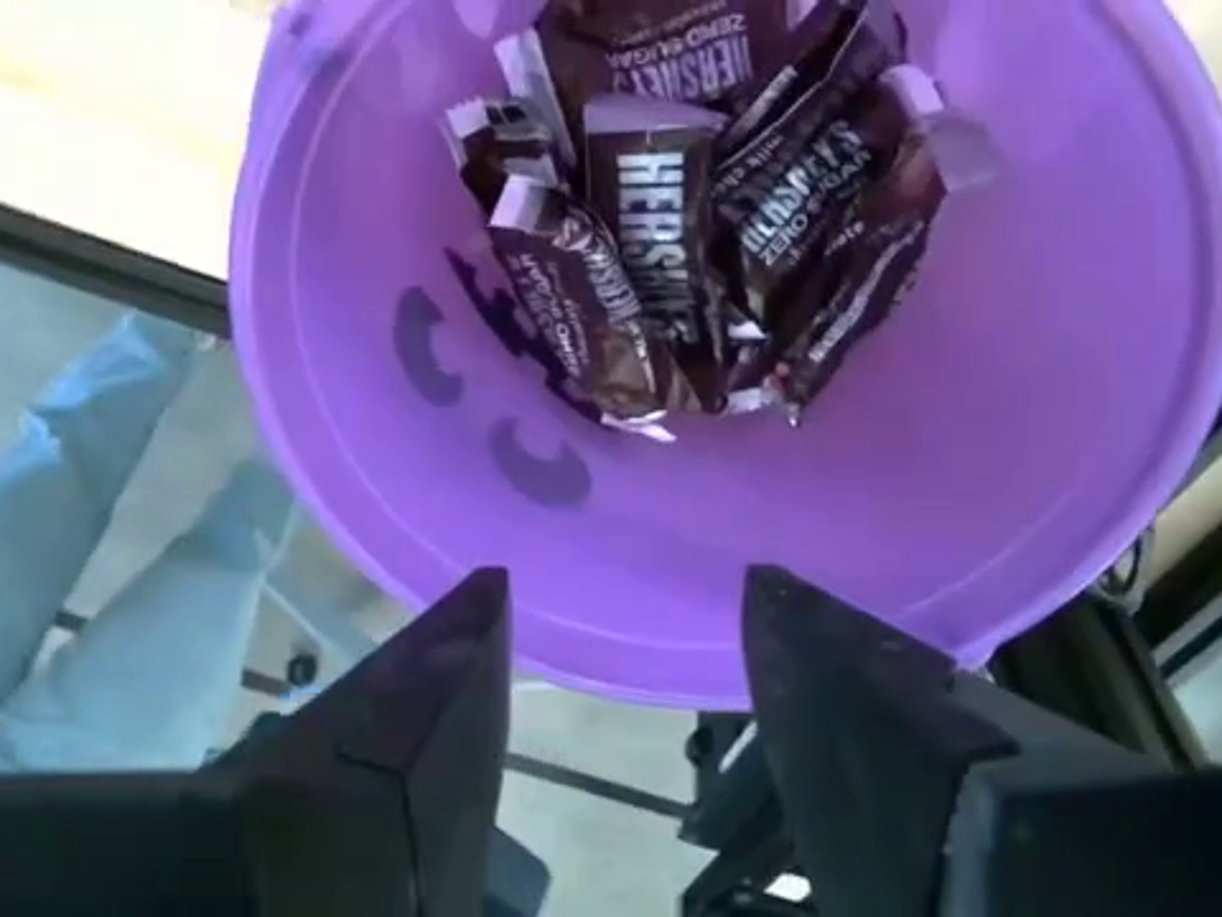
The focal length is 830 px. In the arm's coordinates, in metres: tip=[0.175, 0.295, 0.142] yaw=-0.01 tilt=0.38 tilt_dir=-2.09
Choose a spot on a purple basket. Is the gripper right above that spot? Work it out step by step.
Purple basket: at (1055, 436)
Where the gripper would land: (692, 271)
Error right in the picture ≈ 0.066 m
Error up in the picture ≈ -0.002 m
Picture right, in the arm's axes = (cos(yaw), sin(yaw)) = (cos(-0.01), sin(-0.01)) = (1.000, -0.010)
Picture up, in the arm's axes = (-sin(yaw), cos(yaw)) = (0.010, 1.000)
Move = error right × picture right + error up × picture up = 0.066 × (1.000, -0.010) + (-0.002) × (0.010, 1.000) = (0.066, -0.003) m
Target = tip + move = (0.175, 0.295) + (0.066, -0.003) = (0.241, 0.292) m
Distance to move = √(0.066² + (-0.003)²) = 0.066 m
Lined up (within 0.02 m)? 0.066 ≥ 0.02, so no
